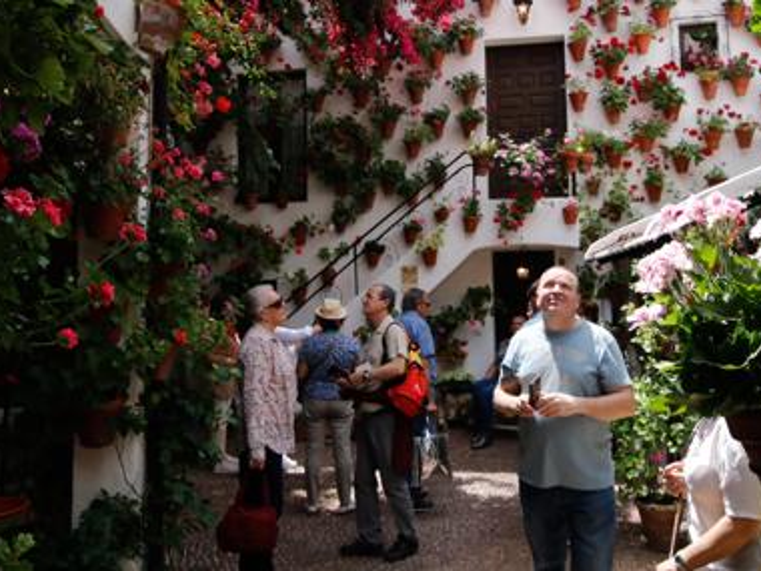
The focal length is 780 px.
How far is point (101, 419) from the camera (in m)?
3.469
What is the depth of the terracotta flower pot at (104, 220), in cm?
347.3
